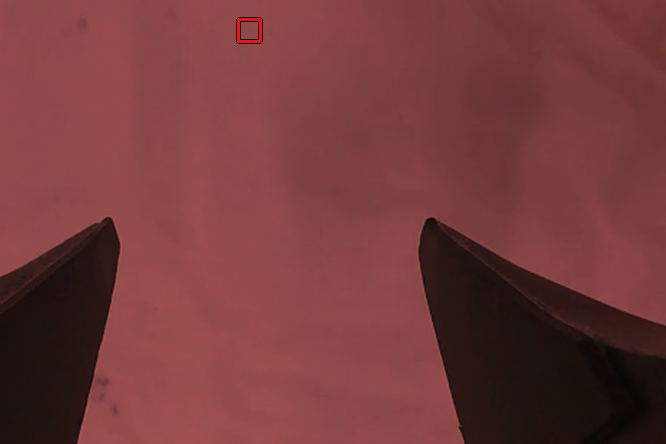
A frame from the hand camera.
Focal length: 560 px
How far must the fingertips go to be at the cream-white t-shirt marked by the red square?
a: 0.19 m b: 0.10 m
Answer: b
